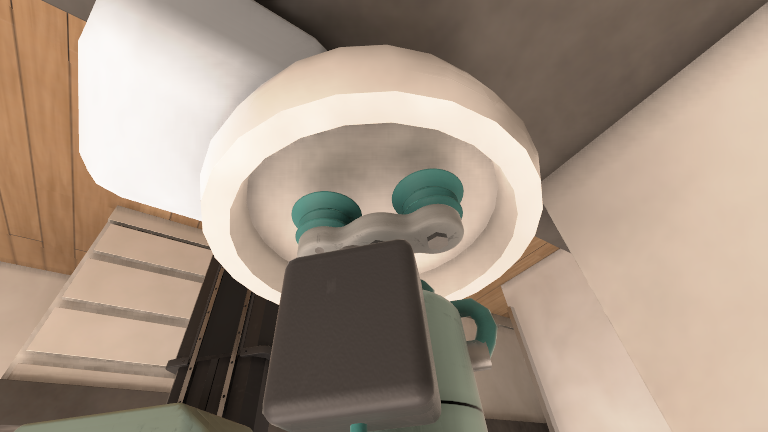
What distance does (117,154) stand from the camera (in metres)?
0.17

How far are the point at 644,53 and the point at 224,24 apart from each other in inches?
12.71

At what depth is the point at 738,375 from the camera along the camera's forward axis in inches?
7.93

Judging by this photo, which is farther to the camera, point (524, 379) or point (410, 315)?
point (524, 379)

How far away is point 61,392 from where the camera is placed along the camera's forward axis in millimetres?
1054

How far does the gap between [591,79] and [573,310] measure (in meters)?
1.93

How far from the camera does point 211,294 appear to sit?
0.76 metres

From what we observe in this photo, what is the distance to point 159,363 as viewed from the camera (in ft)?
4.17

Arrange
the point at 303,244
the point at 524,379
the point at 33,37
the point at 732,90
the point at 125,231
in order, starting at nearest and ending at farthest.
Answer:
the point at 303,244
the point at 732,90
the point at 33,37
the point at 125,231
the point at 524,379

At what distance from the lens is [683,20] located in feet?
0.85

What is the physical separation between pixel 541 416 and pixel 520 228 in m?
2.75

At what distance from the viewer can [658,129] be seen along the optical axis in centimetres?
28.8

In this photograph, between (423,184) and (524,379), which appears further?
(524,379)

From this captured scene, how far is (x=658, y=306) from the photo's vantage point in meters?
0.25

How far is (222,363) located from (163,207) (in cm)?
56.4

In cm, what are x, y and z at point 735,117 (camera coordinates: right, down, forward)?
(26.4, -7.4, 24.5)

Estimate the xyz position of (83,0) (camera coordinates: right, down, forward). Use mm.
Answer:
(-205, -147, 222)

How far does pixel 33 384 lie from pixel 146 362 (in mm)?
297

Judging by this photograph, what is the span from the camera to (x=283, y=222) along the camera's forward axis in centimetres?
18.8

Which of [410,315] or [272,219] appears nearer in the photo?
[410,315]

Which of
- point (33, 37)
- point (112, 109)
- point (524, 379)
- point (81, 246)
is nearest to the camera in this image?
point (112, 109)

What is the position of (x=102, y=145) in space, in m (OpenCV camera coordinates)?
(-0.149, -0.037, 0.173)

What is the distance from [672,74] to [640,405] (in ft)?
5.87
